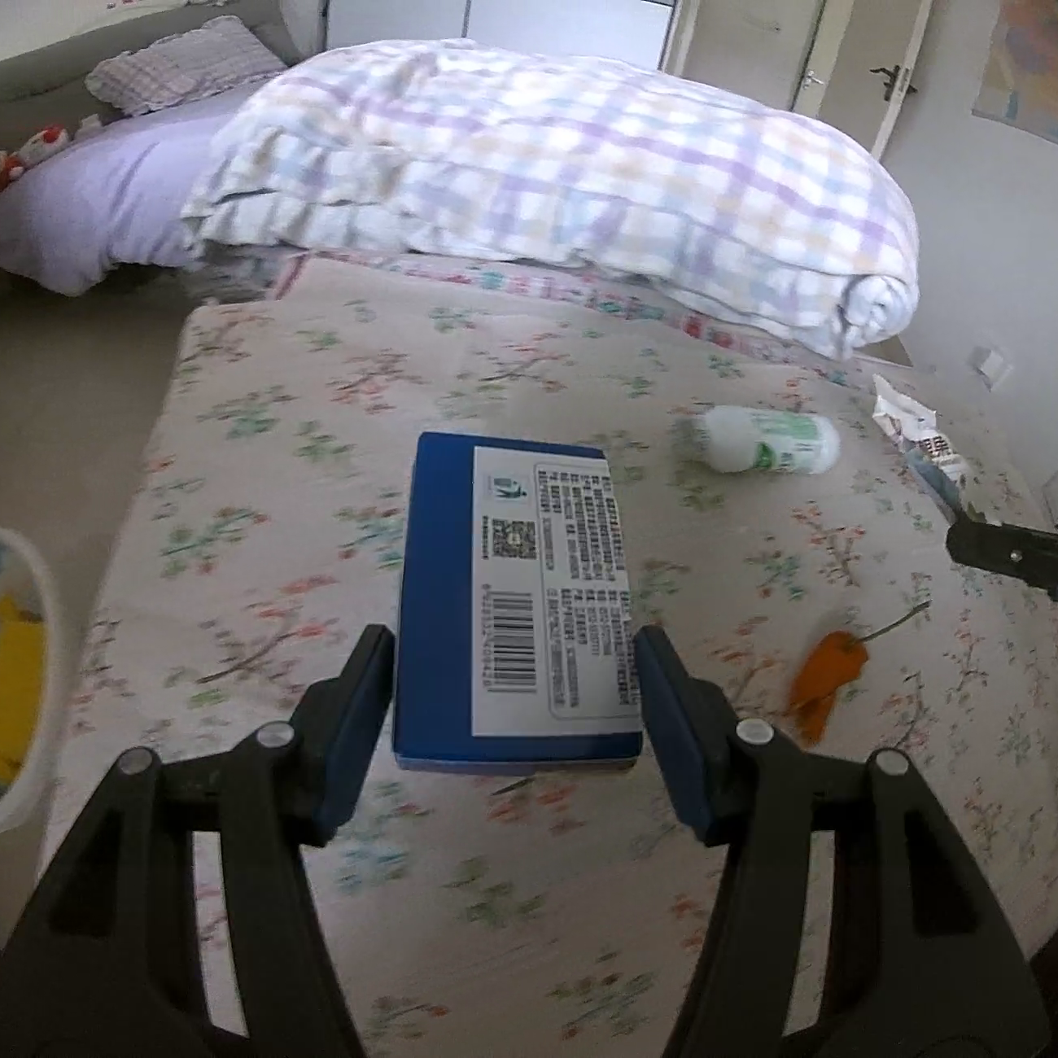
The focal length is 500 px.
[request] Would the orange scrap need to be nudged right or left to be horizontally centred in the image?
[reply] Left.
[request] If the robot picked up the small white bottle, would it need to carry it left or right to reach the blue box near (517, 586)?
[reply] Left.
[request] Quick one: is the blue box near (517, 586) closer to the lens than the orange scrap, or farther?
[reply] Closer.
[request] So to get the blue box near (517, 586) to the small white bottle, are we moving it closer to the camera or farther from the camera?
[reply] Farther.
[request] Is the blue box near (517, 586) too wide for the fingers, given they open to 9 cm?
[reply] No.
